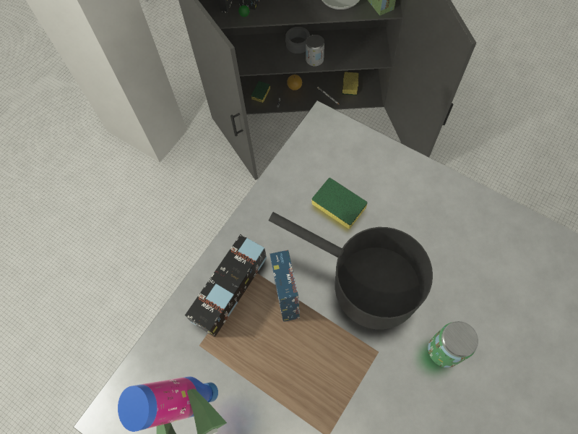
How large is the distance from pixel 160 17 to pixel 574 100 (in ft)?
6.65

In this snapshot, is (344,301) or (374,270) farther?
(374,270)

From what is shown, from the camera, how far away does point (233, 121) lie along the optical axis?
1.90 m

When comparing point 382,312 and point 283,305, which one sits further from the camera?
point 382,312

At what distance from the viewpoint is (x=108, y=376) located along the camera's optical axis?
2.00 m

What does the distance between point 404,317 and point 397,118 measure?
1.39 m

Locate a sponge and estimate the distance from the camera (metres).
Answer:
(339, 202), 1.272 metres

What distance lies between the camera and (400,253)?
4.045 ft

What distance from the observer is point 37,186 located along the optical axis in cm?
233.3

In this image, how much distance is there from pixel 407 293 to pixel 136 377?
0.62 metres

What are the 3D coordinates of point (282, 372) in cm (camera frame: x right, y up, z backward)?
(-1.3, -33.3, -114.6)

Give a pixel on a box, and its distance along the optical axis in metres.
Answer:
(285, 285), 1.027 metres

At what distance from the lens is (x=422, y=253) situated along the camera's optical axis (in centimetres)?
113.9

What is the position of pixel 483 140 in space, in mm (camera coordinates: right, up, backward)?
(858, 336, -2355)

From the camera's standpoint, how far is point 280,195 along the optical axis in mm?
1316

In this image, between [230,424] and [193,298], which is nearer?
[230,424]

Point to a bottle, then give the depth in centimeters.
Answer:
(160, 402), 71.9 centimeters

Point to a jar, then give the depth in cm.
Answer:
(453,344), 103.2 cm

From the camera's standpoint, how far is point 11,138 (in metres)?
2.44

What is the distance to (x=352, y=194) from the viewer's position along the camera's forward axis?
4.197 ft

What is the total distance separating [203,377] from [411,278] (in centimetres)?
51.0
